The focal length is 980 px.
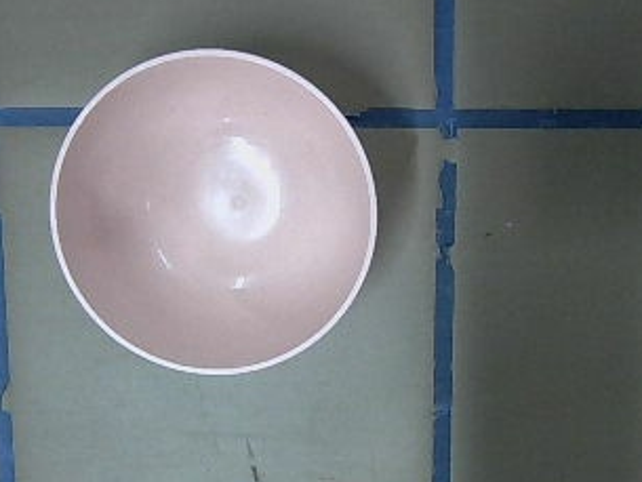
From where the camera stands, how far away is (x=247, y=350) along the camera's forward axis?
46.9cm

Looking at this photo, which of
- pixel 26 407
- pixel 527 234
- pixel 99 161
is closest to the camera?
pixel 99 161

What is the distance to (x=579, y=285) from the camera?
50.8 centimetres

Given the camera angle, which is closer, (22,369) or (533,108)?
(533,108)

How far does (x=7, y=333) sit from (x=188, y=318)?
113 millimetres

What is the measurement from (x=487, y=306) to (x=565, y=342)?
46mm

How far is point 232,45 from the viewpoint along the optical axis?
1.663 feet

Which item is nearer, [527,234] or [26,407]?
[527,234]

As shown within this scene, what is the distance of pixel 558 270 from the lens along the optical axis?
0.508 meters

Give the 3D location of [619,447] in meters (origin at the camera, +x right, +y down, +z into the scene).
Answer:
(0.162, 0.112, 0.518)

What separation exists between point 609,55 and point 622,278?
0.116m

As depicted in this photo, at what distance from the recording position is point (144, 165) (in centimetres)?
49.9

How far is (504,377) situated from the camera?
1.699ft

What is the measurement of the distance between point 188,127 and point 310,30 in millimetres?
79

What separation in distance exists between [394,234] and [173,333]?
0.412 ft

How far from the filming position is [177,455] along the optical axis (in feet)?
1.762

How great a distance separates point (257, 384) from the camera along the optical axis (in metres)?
0.529

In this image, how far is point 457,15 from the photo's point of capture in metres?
0.496

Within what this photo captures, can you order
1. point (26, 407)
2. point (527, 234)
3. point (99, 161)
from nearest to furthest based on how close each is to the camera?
point (99, 161) → point (527, 234) → point (26, 407)

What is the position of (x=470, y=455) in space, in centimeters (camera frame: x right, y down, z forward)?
(8.1, 11.7, 52.5)

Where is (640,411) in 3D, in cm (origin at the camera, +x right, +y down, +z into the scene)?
(17.2, 9.2, 51.5)

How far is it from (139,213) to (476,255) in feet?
0.576

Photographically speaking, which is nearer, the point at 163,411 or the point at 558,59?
the point at 558,59
